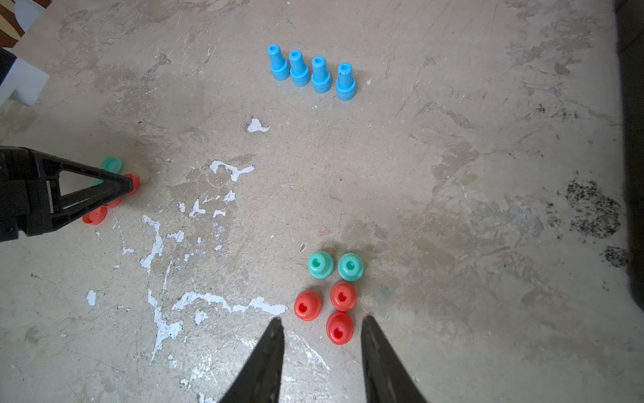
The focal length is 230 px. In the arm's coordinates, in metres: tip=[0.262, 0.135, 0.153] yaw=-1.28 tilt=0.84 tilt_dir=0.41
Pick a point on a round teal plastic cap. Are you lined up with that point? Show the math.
Round teal plastic cap: pixel (350, 265)
Spot straight below the gripper: (337, 311)
Error right in the image ≈ 0.011 m
Error up in the image ≈ 0.037 m
Image right, in the arm's axes = (cos(yaw), sin(yaw)) = (cos(-1.28), sin(-1.28)) = (0.287, -0.958)
Image up, in the arm's axes = (-sin(yaw), cos(yaw)) = (0.958, 0.287)
Move = error right * image right + error up * image up = 0.011 * (0.287, -0.958) + 0.037 * (0.958, 0.287) = (0.039, 0.000) m
New position = tip + move = (0.262, 0.135) + (0.039, 0.000) = (0.301, 0.135) m
Distance to move = sqrt(0.039^2 + 0.000^2) = 0.039 m
Lined up (within 0.02 m)? 0.039 >= 0.02, so no
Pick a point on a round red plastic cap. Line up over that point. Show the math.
Round red plastic cap: pixel (307, 301)
Spot straight below the gripper: (337, 311)
Error right in the image ≈ -0.027 m
Error up in the image ≈ 0.008 m
Image right, in the arm's axes = (cos(yaw), sin(yaw)) = (cos(-1.28), sin(-1.28)) = (0.287, -0.958)
Image up, in the arm's axes = (-sin(yaw), cos(yaw)) = (0.958, 0.287)
Move = error right * image right + error up * image up = -0.027 * (0.287, -0.958) + 0.008 * (0.958, 0.287) = (0.000, 0.028) m
New position = tip + move = (0.262, 0.135) + (0.000, 0.028) = (0.262, 0.163) m
Distance to move = sqrt(0.000^2 + 0.028^2) = 0.028 m
Lined up before moving (within 0.02 m)? 0.028 >= 0.02, so no
